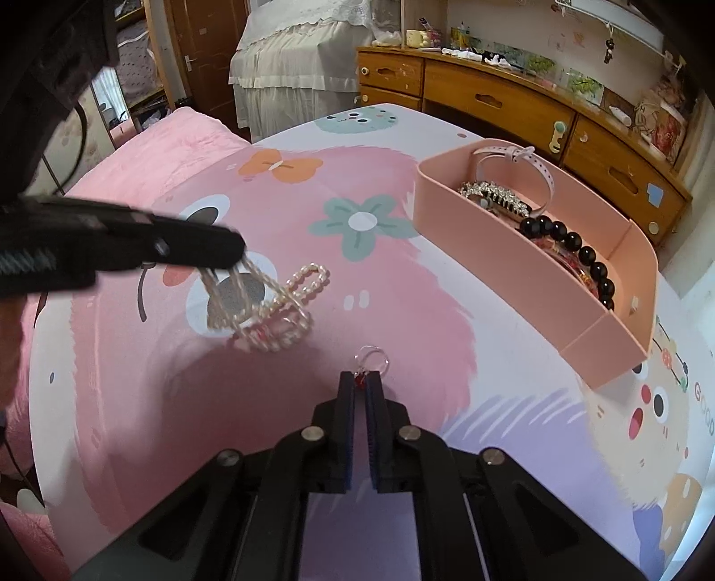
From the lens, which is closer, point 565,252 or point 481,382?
point 481,382

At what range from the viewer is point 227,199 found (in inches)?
8.97

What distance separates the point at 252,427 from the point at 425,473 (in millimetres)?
94

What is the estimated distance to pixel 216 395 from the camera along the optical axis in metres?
0.130

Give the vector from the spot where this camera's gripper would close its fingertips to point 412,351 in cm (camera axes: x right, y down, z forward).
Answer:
(2.7, -1.4, 1.0)

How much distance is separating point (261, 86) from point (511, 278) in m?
1.766

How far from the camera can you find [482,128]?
62.8 centimetres

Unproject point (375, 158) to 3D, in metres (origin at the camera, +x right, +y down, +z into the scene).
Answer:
(0.017, -0.152, 0.248)

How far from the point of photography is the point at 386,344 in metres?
0.142

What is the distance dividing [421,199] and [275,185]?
0.477ft

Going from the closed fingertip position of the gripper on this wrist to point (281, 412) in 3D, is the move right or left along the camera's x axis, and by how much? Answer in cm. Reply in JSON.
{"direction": "left", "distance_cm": 3.9}

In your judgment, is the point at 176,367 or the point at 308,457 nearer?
the point at 308,457

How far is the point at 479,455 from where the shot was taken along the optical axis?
66 mm

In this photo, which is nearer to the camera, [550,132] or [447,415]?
[447,415]

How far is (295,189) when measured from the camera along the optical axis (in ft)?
0.736

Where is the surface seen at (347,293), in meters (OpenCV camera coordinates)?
(-0.006, -0.009, 0.161)

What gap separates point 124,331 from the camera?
154 mm

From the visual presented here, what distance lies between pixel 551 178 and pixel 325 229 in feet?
0.583

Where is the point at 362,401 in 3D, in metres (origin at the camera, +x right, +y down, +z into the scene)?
(0.002, 0.046, 0.129)

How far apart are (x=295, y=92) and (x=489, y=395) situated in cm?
149.5

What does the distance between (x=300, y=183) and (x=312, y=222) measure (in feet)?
0.200

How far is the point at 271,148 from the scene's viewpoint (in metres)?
0.281

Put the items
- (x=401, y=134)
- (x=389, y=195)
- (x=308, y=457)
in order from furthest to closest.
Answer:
(x=401, y=134)
(x=389, y=195)
(x=308, y=457)

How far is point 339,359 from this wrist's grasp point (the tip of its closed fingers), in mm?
18

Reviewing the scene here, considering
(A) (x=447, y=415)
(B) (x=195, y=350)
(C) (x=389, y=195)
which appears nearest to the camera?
(A) (x=447, y=415)

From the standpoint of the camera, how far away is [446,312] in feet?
0.494

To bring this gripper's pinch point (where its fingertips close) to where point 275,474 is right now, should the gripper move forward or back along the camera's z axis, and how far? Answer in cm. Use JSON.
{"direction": "back", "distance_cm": 7.0}
